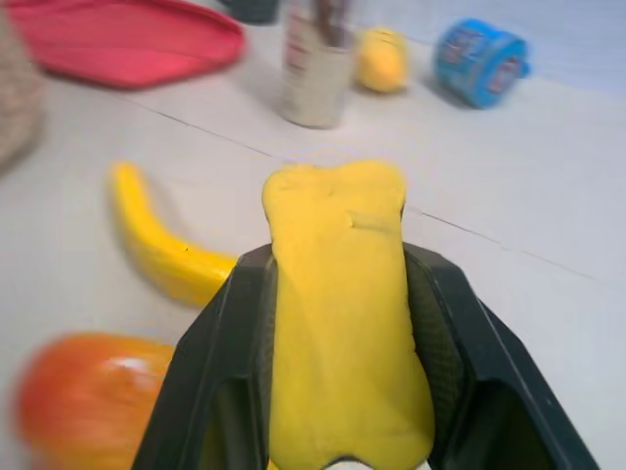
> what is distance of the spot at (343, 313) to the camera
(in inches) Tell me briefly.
It's roughly 3.1 in from the lens.
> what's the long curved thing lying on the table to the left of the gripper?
a banana, maybe a toy one
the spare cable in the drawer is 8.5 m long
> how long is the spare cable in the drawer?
8.5 m
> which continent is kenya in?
kenya is in africa.
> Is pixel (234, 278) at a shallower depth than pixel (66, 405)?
yes
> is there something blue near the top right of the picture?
yes, there's a blue round object up there.
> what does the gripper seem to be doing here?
it seems to be picking up or moving an object held between its fingers.
